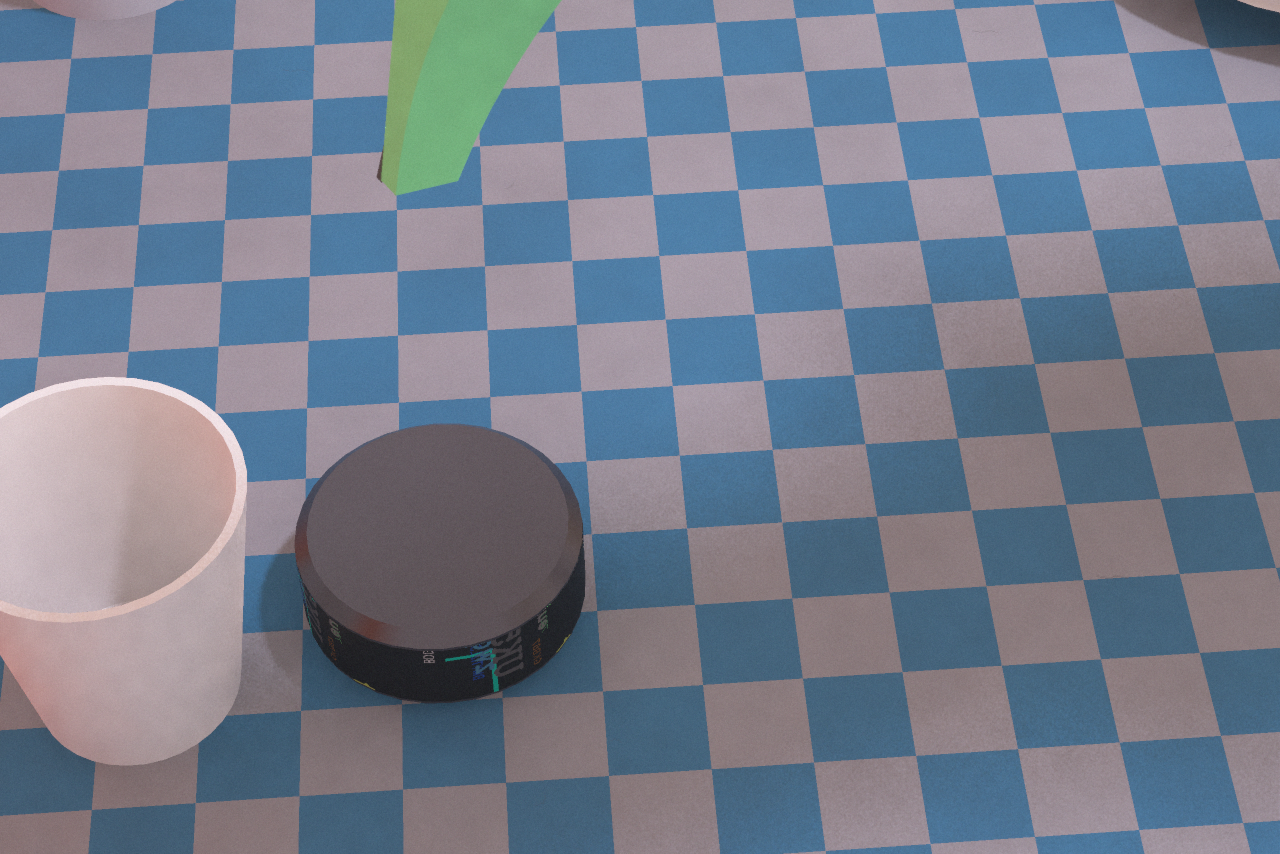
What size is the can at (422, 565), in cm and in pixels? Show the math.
Actual size ≈ 8.3 cm
Opposite edges: (300, 583), (583, 543)
Apparent size = √((583 − 300)² + (583 − 543)²) = 286 px
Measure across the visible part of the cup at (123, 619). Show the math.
Actual size ≈ 11.2 cm
Opposite edges: (123, 378), (123, 764)
Apparent size = 764 − 378 = 386 px
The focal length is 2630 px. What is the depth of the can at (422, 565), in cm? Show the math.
Distance = focal length × actual size / apparent size = 2630 × 8.3 / 286 = 76.3 cm
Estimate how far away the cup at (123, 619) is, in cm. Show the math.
Distance = focal length × actual size / apparent size = 2630 × 11.2 / 386 = 76.3 cm
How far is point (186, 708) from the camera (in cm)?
74.3
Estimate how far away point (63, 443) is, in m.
0.749
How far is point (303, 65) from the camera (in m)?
0.957
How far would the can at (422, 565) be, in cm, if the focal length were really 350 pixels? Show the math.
Distance = focal length × actual size / apparent size = 350 × 8.3 / 286 = 10.2 cm
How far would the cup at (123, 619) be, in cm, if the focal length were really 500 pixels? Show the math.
Distance = focal length × actual size / apparent size = 500 × 11.2 / 386 = 14.5 cm
